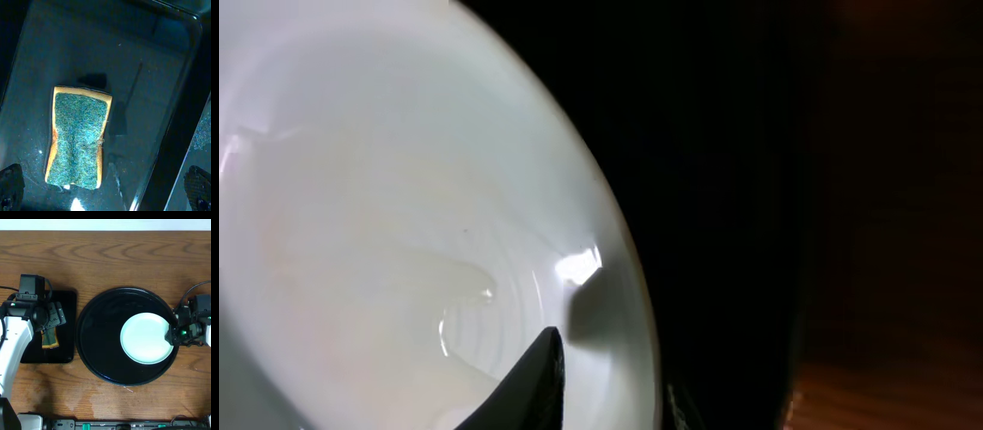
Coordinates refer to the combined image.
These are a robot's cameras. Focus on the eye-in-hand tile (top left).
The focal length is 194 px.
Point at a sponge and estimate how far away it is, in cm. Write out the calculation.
Location: (78, 138)
Endpoints: (73, 184), (83, 88)
Size in pixels = √((83 - 73)² + (184 - 88)²) = 97 px
True size ≈ 9.3 cm
Depth = focal length · true size / size in pixels = 194 · 9.3 / 97 = 18.6 cm
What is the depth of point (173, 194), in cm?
21.6
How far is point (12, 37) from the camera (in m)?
0.178
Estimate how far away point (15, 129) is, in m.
0.197
